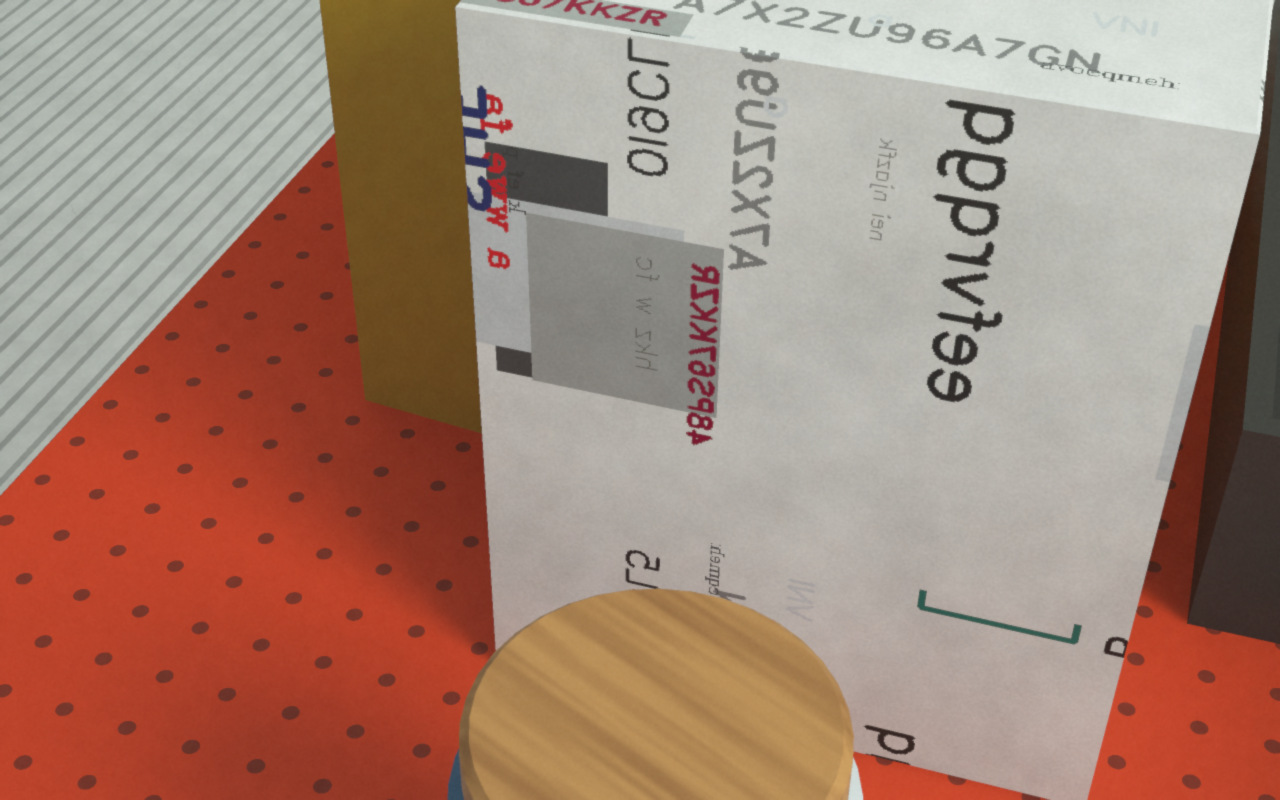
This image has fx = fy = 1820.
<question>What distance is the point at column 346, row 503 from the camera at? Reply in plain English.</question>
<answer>I'd estimate 572 millimeters.</answer>
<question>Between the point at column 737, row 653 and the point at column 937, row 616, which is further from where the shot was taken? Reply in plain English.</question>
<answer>The point at column 937, row 616, I'd say.</answer>
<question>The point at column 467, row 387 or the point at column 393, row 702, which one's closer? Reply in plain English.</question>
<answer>The point at column 393, row 702 sits closer.</answer>
